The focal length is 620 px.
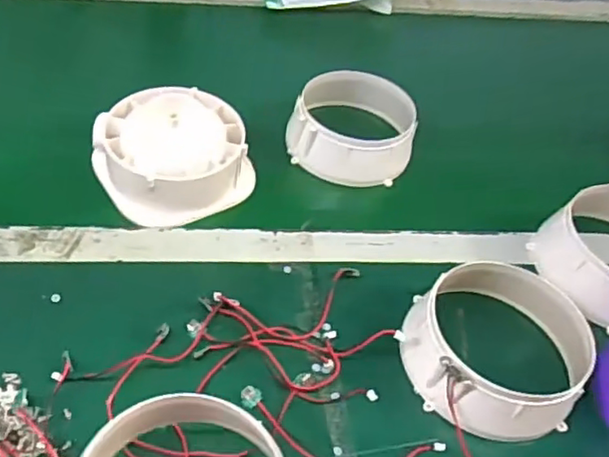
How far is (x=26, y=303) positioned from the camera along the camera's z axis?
17.78 inches

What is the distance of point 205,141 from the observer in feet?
1.836

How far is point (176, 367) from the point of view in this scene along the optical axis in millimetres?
434

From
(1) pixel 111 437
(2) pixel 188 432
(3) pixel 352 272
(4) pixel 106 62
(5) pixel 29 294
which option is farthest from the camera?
(4) pixel 106 62

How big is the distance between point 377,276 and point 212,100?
0.771 feet

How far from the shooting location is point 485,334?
526 mm

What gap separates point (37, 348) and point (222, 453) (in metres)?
0.157

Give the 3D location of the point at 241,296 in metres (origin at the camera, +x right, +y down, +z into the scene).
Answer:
(-0.052, 0.055, 0.492)

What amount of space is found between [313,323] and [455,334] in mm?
113

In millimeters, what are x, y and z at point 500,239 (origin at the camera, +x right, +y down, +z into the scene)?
(176, 10, 599)

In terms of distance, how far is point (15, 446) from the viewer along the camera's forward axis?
0.372 meters

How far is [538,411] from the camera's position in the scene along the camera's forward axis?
0.475 m

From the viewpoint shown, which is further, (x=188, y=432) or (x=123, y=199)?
(x=123, y=199)

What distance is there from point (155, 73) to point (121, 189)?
17.10 inches

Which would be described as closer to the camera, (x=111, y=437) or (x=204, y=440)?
(x=111, y=437)

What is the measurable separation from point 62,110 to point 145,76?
0.140m

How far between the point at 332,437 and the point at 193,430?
0.312ft

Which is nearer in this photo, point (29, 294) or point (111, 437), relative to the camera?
point (111, 437)

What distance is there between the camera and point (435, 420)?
0.456 meters

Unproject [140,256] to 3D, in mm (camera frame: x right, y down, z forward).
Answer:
(-138, 23, 502)

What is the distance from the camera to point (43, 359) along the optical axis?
0.425 m

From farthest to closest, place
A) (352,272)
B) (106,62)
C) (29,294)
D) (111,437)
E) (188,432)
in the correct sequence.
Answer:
(106,62) > (352,272) > (29,294) > (188,432) > (111,437)

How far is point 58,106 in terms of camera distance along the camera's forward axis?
90.6 centimetres
